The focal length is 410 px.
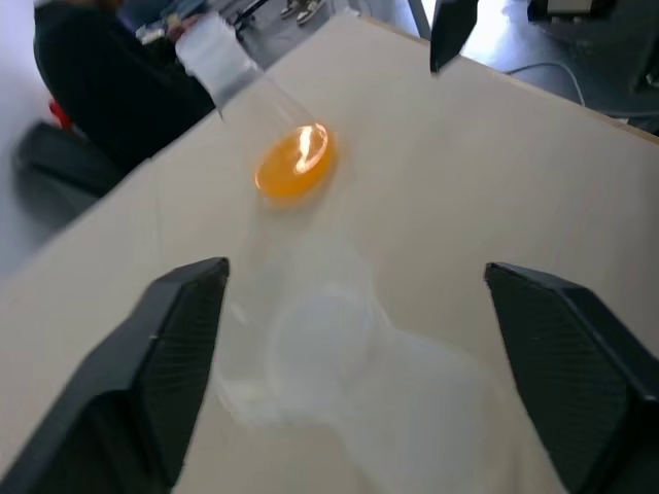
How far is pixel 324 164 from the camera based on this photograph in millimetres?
447

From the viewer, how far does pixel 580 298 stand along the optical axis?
7.2cm

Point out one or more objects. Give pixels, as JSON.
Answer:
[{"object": "tilted clear flask", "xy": [235, 74]}]

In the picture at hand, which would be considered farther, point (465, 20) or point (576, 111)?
point (576, 111)

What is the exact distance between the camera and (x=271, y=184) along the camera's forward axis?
0.47 m

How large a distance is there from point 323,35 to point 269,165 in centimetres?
34.7

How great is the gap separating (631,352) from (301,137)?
473 mm

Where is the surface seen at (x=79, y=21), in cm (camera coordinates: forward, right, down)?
(85.0, -52.8, -48.1)

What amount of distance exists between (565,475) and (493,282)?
1.74 inches

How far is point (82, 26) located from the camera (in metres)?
0.86

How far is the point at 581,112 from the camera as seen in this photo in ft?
1.03

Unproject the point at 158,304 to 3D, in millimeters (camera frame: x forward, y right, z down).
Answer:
(71, -30, 10)

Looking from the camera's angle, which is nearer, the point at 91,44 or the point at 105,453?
the point at 105,453

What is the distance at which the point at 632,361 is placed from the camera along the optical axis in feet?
0.20

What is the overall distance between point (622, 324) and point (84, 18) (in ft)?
3.56

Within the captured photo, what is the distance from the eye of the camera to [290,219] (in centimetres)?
42.8

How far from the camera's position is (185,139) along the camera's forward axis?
2.442 feet
